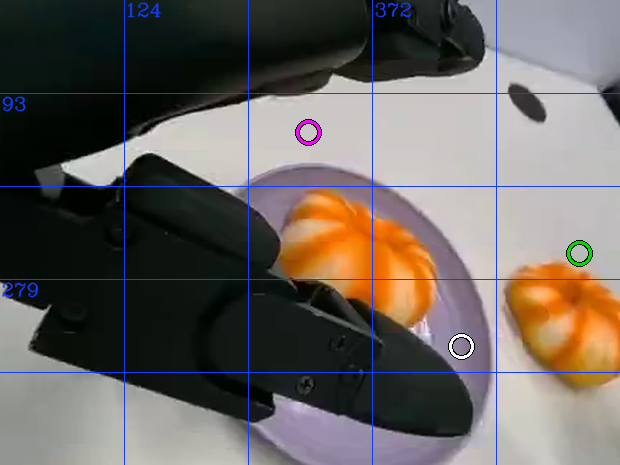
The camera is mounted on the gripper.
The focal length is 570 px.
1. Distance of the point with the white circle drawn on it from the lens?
approx. 37.5 centimetres
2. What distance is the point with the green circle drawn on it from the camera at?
approx. 49.8 centimetres
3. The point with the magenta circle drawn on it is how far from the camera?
approx. 42.7 centimetres
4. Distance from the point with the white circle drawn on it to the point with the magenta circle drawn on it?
approx. 19.2 centimetres
